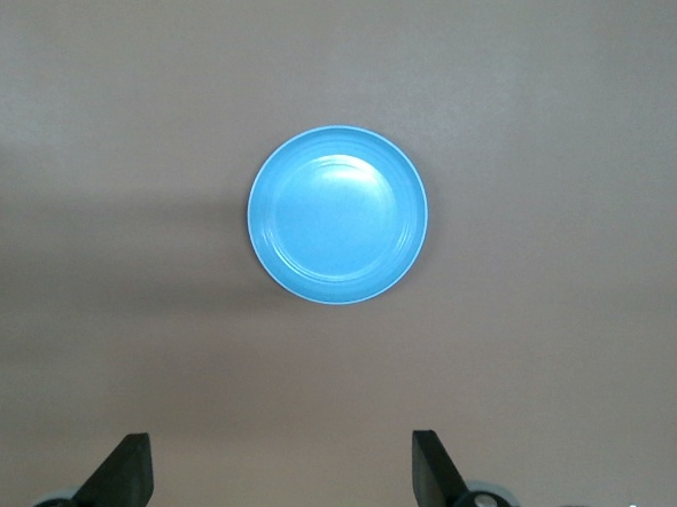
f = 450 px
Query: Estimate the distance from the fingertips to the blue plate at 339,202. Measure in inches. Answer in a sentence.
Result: The distance separating the blue plate at 339,202 from the fingertips is 14.5 inches.
